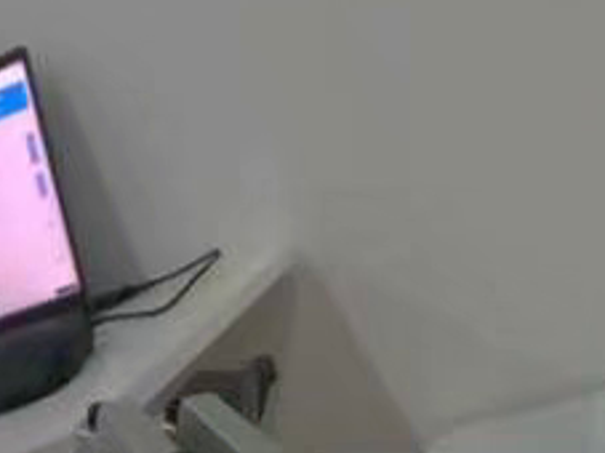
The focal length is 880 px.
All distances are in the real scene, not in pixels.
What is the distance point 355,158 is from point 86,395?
30.0cm

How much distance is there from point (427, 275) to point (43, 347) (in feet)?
1.030

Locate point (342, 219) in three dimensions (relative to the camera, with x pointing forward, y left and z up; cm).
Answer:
(77.1, -3.7, 0.7)

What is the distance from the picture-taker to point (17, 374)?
0.611 m

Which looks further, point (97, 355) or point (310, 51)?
point (310, 51)

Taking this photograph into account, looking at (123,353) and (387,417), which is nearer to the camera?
(123,353)

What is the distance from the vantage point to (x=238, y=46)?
752mm

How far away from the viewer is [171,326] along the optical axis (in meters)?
0.660

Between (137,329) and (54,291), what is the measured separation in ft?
0.480

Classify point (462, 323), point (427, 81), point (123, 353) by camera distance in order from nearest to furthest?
1. point (123, 353)
2. point (427, 81)
3. point (462, 323)

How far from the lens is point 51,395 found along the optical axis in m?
0.601

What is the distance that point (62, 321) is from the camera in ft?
2.415

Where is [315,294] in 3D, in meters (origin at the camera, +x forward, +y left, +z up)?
(0.801, -0.015, -0.060)

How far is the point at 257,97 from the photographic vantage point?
0.761 meters

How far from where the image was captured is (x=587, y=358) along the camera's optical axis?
28.88 inches

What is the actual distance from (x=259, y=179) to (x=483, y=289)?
8.58 inches

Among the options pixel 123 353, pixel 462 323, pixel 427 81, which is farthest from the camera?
pixel 462 323

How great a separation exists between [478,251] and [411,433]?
18.8 centimetres

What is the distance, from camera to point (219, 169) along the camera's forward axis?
0.794 metres

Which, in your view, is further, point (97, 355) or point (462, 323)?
point (462, 323)

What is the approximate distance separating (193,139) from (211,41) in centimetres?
9.1

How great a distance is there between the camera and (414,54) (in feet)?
2.311

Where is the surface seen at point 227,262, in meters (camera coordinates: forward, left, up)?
(0.790, 0.063, -0.030)
